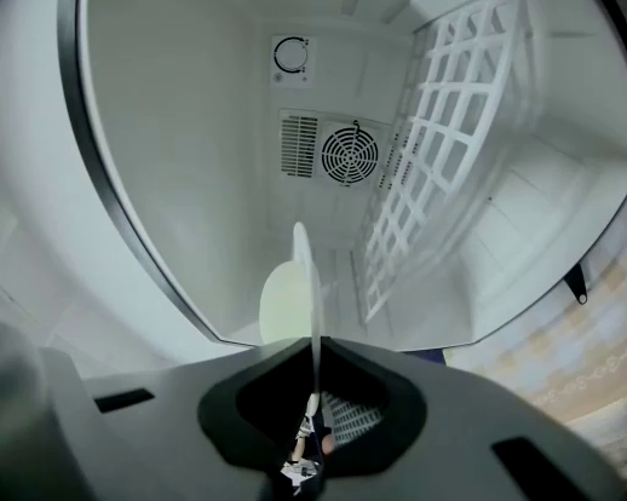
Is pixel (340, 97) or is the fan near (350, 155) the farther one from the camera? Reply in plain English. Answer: The fan near (350, 155) is farther.
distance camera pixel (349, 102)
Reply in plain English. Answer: I'd say 0.186 m.
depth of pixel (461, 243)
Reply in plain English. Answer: The camera is 0.290 m from pixel (461, 243).
